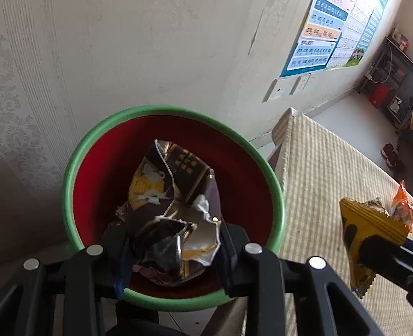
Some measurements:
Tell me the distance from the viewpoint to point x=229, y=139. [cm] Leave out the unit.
29.3
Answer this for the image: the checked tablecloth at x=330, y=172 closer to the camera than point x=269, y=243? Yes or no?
No.
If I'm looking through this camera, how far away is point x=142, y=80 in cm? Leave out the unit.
32.1
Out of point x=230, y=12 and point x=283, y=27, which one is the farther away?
point x=283, y=27
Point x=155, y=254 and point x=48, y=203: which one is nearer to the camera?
point x=155, y=254
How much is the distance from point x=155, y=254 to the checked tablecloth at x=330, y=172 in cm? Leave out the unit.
35.4
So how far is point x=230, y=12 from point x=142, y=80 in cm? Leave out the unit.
19.5
